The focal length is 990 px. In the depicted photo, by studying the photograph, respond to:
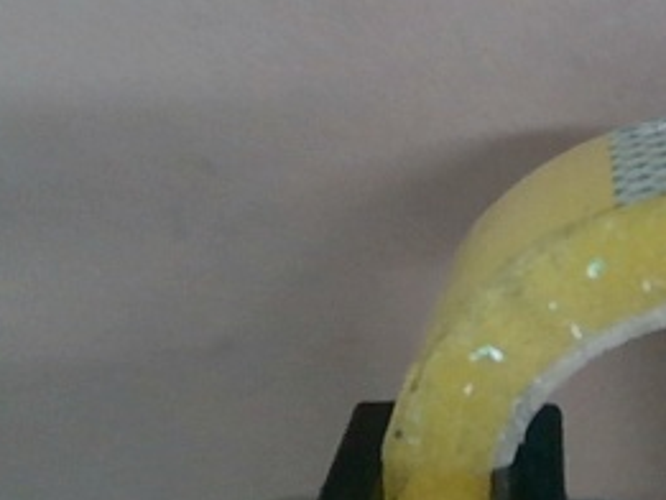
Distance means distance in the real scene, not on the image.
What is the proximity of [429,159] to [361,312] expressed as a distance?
4.0 centimetres

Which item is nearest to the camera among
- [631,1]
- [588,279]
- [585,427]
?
[588,279]

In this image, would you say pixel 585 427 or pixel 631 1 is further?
pixel 585 427

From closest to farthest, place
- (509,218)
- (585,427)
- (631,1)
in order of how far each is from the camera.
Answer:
(509,218) → (631,1) → (585,427)

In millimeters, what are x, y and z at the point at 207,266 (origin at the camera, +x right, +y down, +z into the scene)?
(-28, 3, 243)

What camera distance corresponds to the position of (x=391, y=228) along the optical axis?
0.236 m

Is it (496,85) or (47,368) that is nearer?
(496,85)

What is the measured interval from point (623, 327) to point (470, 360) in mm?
22

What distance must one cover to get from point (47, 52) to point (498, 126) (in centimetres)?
10.4

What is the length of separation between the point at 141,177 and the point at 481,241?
103mm

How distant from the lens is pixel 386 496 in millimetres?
146

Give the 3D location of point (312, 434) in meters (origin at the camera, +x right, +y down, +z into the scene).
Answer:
(-0.004, 0.044, 0.251)

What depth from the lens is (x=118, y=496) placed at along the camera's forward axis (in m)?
0.260

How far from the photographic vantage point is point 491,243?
154mm

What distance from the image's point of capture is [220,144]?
23.6 centimetres

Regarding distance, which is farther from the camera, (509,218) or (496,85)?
(496,85)

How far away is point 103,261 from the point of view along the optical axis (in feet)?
0.805

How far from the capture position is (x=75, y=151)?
24.0 centimetres

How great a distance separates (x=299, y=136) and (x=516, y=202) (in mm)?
84

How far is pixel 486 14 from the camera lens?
221mm

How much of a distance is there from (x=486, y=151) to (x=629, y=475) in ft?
0.290

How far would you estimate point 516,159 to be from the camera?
0.228m

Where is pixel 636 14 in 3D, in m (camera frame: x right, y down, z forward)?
(0.070, -0.054, 0.217)
